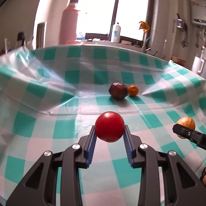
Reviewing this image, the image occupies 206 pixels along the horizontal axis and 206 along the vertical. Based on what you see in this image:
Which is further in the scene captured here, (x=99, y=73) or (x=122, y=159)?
(x=99, y=73)

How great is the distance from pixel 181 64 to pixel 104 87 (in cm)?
105.3

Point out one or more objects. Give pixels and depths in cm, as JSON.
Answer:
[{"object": "checked cloth", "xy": [31, 120], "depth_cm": 19.5}, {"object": "red tomato", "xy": [109, 126], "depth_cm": 10.1}, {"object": "small orange", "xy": [133, 90], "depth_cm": 34.3}, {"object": "dark fruit", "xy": [118, 91], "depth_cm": 30.8}]

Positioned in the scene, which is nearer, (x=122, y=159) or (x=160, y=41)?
(x=122, y=159)

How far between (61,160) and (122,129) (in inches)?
2.76

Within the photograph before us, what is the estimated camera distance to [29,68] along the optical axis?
0.765ft

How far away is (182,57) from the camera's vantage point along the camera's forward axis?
0.87 meters

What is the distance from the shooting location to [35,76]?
24.7cm

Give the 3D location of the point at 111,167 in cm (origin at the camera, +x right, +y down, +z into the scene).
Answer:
(1.2, 10.9, 14.0)

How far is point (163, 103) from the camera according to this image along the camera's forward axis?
13.01 inches

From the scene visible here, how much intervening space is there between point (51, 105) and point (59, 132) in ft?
0.32

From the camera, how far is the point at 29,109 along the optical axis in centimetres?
19.8

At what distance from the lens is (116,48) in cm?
40.0

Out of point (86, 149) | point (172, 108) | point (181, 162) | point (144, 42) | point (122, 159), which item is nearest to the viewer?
point (181, 162)

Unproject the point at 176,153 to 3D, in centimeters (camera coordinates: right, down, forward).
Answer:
(6.0, 4.2, 5.5)

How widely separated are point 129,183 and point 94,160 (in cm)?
7.2

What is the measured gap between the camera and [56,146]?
16.3cm

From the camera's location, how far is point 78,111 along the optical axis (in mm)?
256
